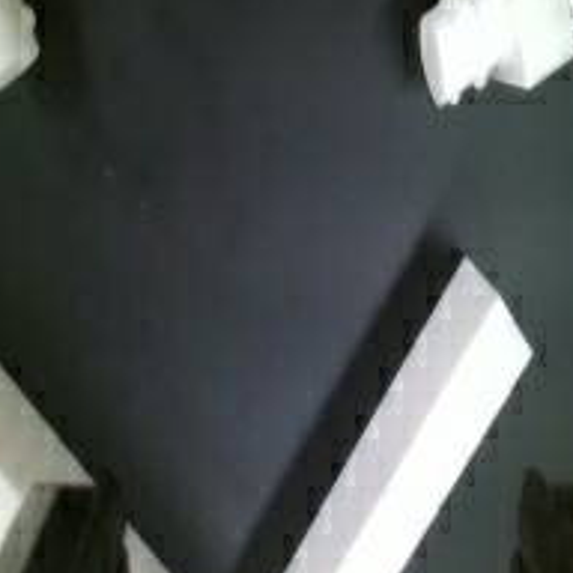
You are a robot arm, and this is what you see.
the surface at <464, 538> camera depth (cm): 22.6
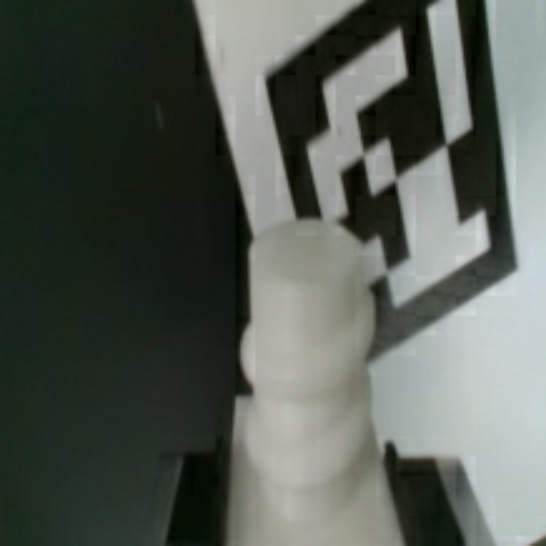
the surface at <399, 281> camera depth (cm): 9.9
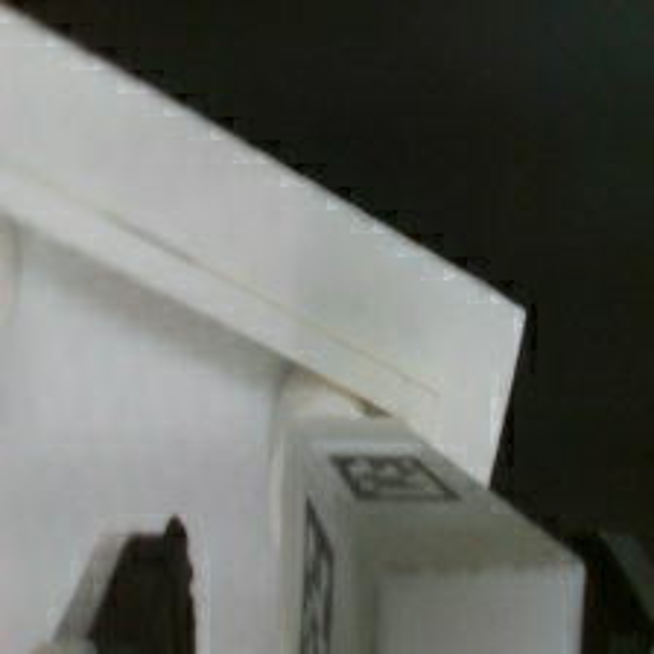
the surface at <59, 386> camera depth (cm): 14.8
